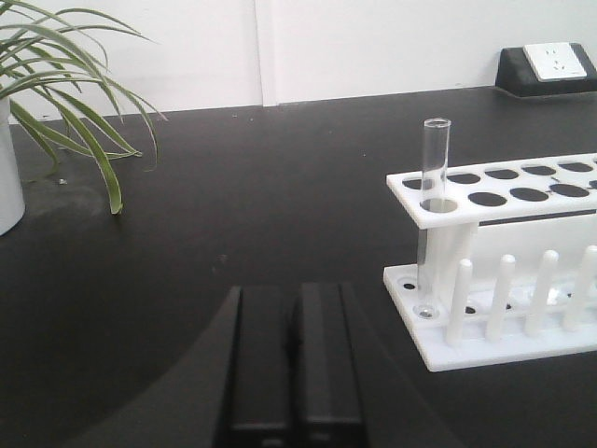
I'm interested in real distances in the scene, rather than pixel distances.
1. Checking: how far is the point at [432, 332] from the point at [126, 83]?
Measured point to point, the point at [432, 332] and the point at [126, 83] are 68.1cm apart.
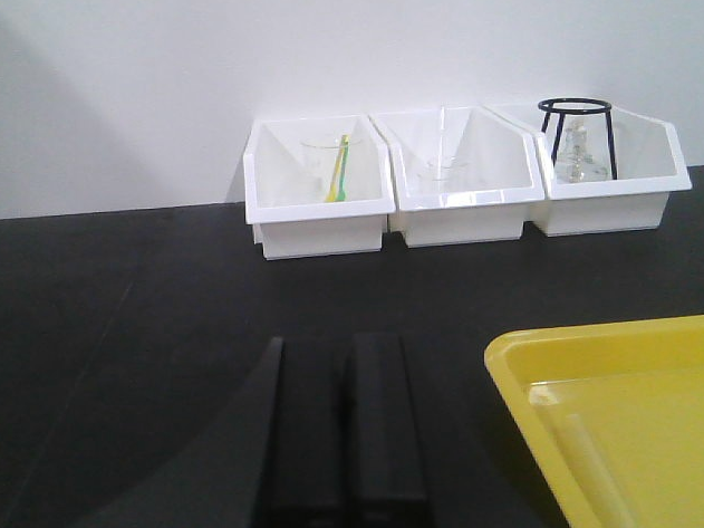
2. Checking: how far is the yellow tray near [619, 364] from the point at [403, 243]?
Measured point to point, the yellow tray near [619, 364] and the point at [403, 243] are 27.6cm apart.
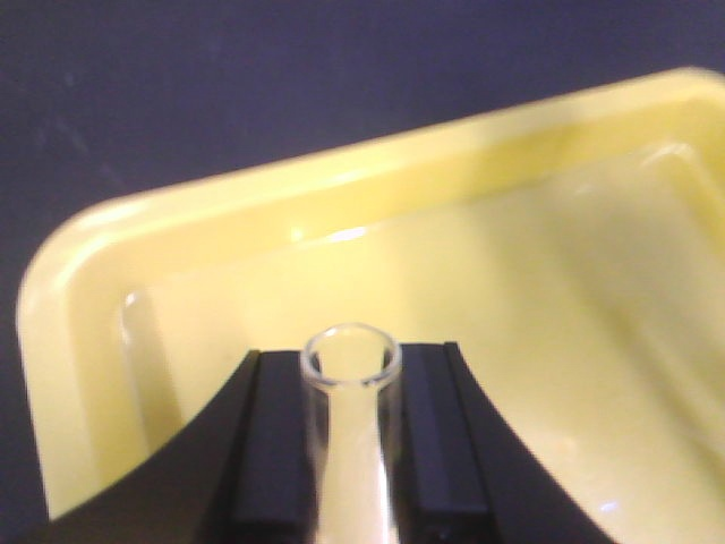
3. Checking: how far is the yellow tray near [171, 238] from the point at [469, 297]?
Measured point to point, the yellow tray near [171, 238] and the point at [469, 297] are 12.6cm apart.
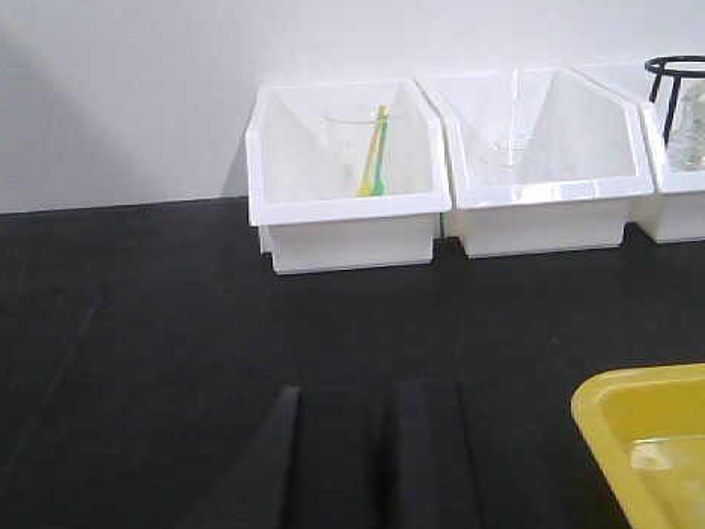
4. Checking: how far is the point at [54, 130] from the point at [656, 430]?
Measured point to point, the point at [54, 130] and the point at [656, 430] are 62.2cm apart.
